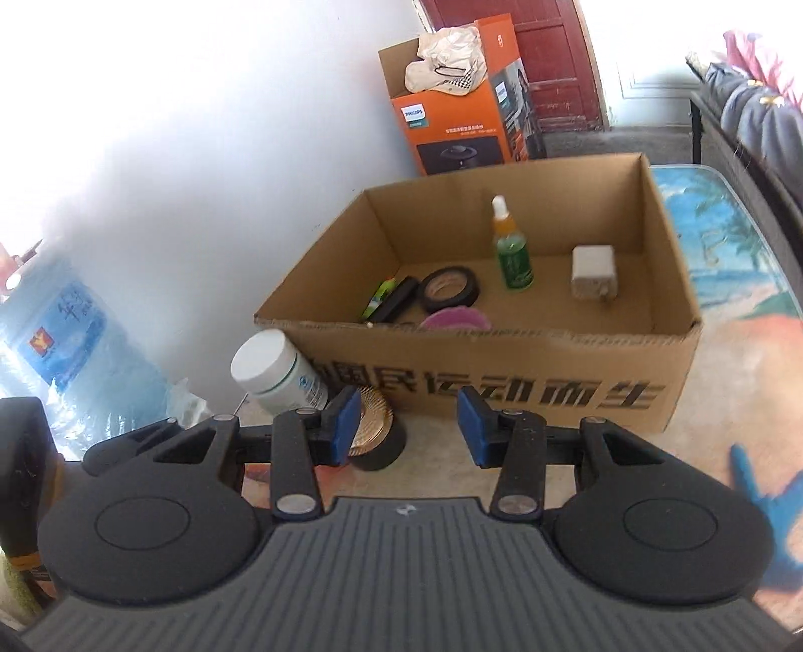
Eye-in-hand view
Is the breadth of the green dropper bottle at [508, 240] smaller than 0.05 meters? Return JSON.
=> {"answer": true}
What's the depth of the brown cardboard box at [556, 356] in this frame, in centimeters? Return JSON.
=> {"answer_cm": 18.3}
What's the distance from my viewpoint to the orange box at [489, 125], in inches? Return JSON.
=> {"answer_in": 47.4}
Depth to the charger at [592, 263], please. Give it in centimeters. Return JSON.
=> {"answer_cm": 31.7}
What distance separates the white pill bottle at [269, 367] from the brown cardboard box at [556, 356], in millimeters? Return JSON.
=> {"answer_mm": 185}
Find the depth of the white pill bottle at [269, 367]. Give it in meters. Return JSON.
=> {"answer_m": 0.247}
